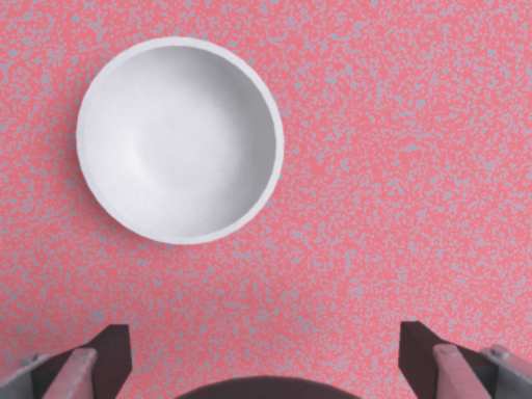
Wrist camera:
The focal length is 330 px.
<question>Robot, how far forward along the gripper's pointing direction is the bowl @ column 180, row 140 from your fingertips? Use a full sentence.</question>
<answer>Depth-wise, along the approach, the bowl @ column 180, row 140 lies in front of the fingers by 4.0 centimeters.</answer>
<question>Could you work out how far sideways the hand needs to shift to line up with point column 364, row 361? Use a full sentence.</question>
<answer>For the fingers to line up with point column 364, row 361, the hand should shift 5.2 centimeters to the right.</answer>
<question>how far up or down should you move the gripper, in its own frame, to line up on the bowl @ column 180, row 140? Use a full sentence.</question>
<answer>Seen from the wrist camera, the bowl @ column 180, row 140 sits off the gripper axis vertically, at 7.4 centimeters up.</answer>
<question>The gripper tips — how far from point column 19, row 179? Reply in plain English.</question>
<answer>Straight-line range from the fingertips to point column 19, row 179: 13.1 centimeters.</answer>
<question>To point the jaws dead-on at point column 225, row 1, how much should they move horizontally and vertically in the gripper's own frame? Use a full sentence.</question>
<answer>In the wrist camera view, aligning the jaws with point column 225, row 1 takes a move of 1.7 centimeters to the left and 13.3 centimeters up.</answer>
<question>How far ahead of the fingertips is point column 225, row 1, measured along the gripper's pointing direction? Use a full sentence.</question>
<answer>Along where the gripper points, the separation between its tips and point column 225, row 1 is 4.5 centimeters.</answer>
<question>Which way is the bowl @ column 180, row 140, left or right of the gripper jaws? Use a full sentence.</question>
<answer>Relative to the end effector, the bowl @ column 180, row 140 falls on the left.</answer>
<question>How much farther forward along the tool axis is point column 364, row 361 than the fingertips? Use a full sentence.</question>
<answer>Measured along the approach axis, the fingertips are short of point column 364, row 361 by 4.8 centimeters.</answer>
